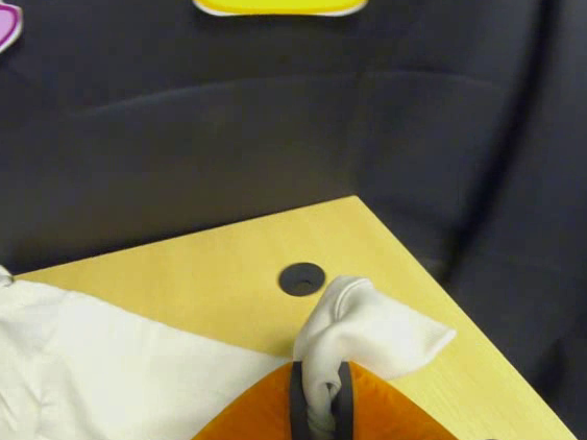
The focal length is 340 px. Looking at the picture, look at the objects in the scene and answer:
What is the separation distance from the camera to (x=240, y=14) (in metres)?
0.245

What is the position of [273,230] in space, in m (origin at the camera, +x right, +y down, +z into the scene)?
(-0.026, 0.016, 0.439)

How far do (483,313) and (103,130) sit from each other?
2.141 feet

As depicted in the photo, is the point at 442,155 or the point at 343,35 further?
the point at 442,155

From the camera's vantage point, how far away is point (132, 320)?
31.7cm

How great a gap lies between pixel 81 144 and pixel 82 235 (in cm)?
15.7

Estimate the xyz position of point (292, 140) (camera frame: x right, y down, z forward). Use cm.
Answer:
(-0.2, -10.5, 37.7)

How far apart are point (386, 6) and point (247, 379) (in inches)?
17.13

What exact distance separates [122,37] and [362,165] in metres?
0.344

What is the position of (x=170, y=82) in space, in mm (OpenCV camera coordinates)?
(-116, -145, 274)

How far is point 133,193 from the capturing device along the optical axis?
1.169ft

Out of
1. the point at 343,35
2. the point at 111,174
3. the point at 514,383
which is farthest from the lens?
the point at 111,174

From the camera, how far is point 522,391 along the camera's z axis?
0.206 m

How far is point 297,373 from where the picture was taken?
125 mm

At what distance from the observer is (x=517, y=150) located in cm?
38.4

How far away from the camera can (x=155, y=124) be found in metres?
0.301

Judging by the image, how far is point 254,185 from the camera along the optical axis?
41.3cm

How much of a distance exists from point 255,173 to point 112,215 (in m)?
0.190

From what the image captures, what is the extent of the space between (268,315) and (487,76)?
0.436m

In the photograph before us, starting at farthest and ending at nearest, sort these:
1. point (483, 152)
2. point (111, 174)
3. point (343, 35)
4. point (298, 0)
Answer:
point (483, 152) → point (111, 174) → point (343, 35) → point (298, 0)

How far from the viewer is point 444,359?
0.256m

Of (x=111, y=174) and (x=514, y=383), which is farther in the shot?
(x=111, y=174)
